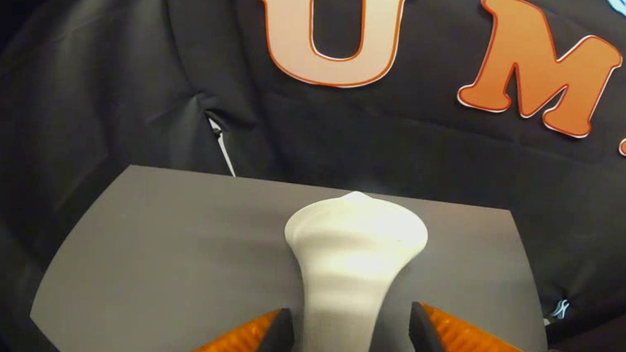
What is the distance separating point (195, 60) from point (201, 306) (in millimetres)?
788

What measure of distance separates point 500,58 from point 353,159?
0.482 metres

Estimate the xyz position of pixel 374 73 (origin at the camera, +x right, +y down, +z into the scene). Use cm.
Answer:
(12.8, -26.7, 55.8)

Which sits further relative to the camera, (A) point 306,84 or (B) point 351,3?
(A) point 306,84

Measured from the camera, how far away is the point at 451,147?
0.593 m

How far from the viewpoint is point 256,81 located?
70.7cm

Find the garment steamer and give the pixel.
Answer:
[344, 285]

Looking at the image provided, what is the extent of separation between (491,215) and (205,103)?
857mm

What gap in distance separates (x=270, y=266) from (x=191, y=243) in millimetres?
85

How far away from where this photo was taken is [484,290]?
7.01 inches

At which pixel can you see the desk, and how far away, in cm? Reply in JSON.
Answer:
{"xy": [161, 260], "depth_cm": 22.0}

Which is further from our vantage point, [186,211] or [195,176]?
[195,176]

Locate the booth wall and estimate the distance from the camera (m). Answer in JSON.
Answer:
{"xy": [444, 169], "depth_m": 0.640}

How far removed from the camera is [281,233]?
0.840 ft

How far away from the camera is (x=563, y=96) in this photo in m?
0.371

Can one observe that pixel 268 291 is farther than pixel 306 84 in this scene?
No

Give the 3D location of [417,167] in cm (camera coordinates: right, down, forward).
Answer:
(27.0, -2.9, 67.1)

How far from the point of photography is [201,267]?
219 millimetres

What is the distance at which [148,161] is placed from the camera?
684 millimetres

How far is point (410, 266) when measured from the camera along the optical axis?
0.699ft
